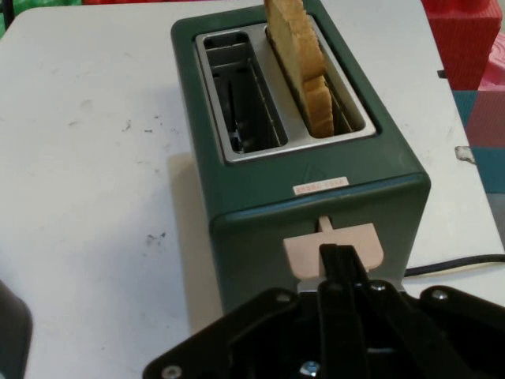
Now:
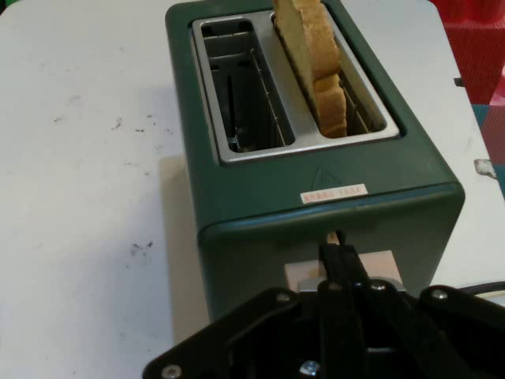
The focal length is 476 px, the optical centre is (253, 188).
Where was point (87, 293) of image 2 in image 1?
[109, 279]
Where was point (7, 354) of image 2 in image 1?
[42, 335]
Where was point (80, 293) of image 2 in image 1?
[104, 280]
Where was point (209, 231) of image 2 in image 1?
[218, 221]
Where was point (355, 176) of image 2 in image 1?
[339, 170]
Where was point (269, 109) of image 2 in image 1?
[265, 112]
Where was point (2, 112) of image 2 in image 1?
[20, 118]
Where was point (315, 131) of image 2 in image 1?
[305, 133]
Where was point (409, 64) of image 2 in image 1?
[395, 58]
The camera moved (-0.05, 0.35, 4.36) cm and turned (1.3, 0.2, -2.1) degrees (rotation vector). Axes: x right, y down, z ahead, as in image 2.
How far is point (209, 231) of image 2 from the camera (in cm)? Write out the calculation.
Match in image 1: (218, 221)
Lens distortion: small
Without the rotation = (218, 221) rotated by (-1.3, -0.2, 2.1) degrees = (215, 231)
Parallax in x = 215 − 209 = 6 px, too small to triangulate
Depth by eye ≈ 21.2 cm
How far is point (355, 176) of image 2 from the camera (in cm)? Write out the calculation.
Match in image 1: (339, 170)
Lens distortion: small
Without the rotation = (339, 170) rotated by (-1.3, -0.2, 2.1) degrees = (338, 184)
Parallax in x = 338 − 355 = -17 px
Pixels from centre = 338 − 253 = 85 px
Depth = (focal length × move right − pixels from centre × move ahead) ÷ parallax = (476 × (-0.05) − 85 × 4.36) ÷ (-17) = (-23.8 − 370.6) ÷ (-17) = -394.4 ÷ (-17) = 23.2 cm
